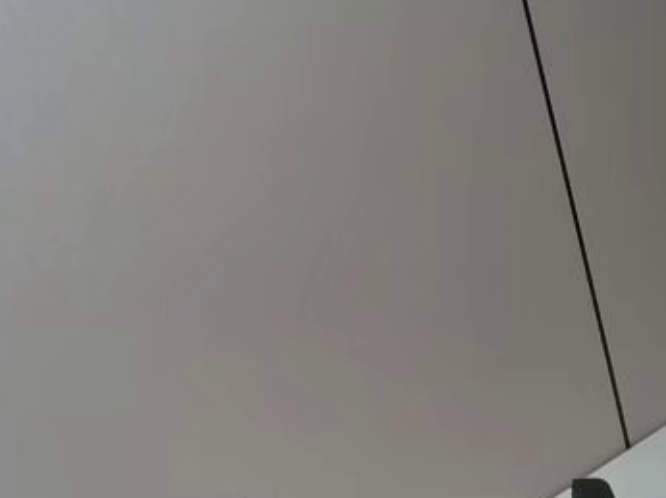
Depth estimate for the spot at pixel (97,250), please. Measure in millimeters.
420 mm.

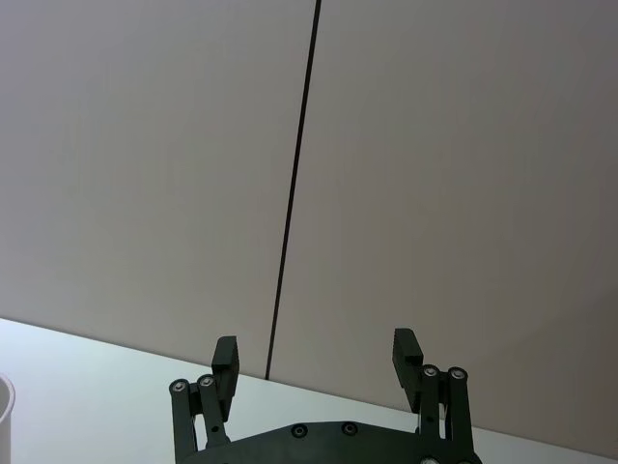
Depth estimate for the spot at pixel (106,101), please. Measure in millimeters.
357 mm.

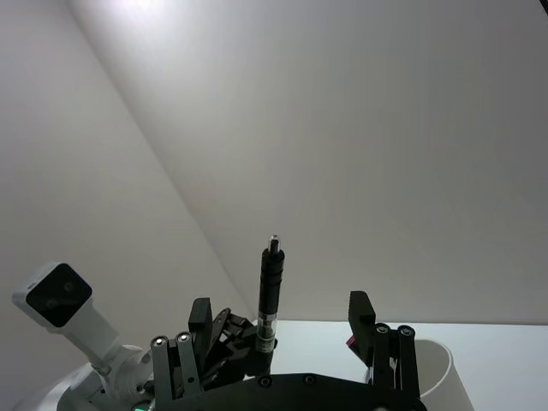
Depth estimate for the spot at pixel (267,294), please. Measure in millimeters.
182 mm.

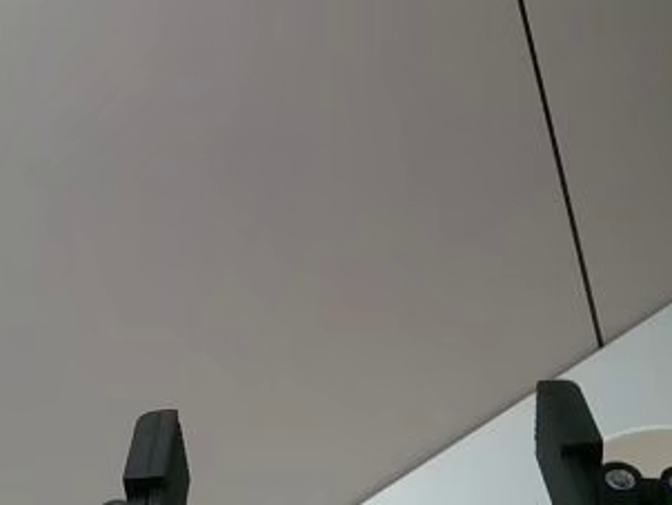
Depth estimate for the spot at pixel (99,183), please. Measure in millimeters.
435 mm.

